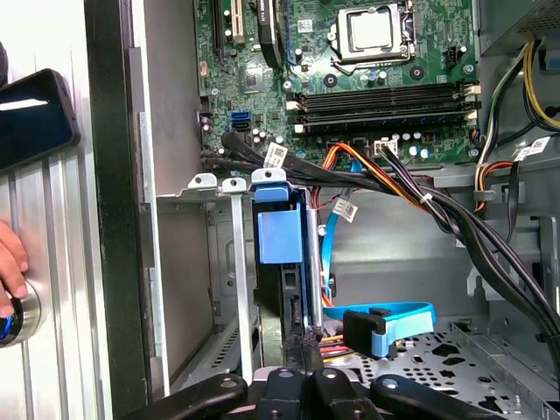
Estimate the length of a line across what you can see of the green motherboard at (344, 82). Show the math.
True size ≈ 24.0 cm
Edge pixels: (199, 82), (475, 82)
Apparent size = 475 − 199 = 276 px
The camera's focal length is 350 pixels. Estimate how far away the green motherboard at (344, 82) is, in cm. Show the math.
Depth = focal length × true size / apparent size = 350 × 24.0 / 276 = 30.4 cm
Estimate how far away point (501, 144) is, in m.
0.300
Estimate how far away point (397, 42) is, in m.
0.297
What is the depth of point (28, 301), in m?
0.354
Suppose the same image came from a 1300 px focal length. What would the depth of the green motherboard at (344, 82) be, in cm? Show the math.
Depth = focal length × true size / apparent size = 1300 × 24.0 / 276 = 113.0 cm
